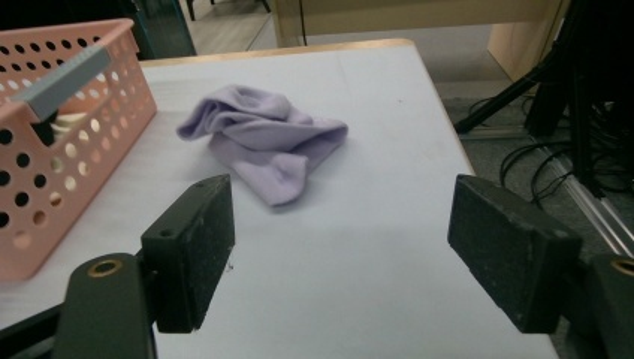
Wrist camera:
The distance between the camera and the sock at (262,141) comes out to 213 millimetres.
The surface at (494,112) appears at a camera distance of 1190 millimetres.
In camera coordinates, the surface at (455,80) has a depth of 1542 millimetres.
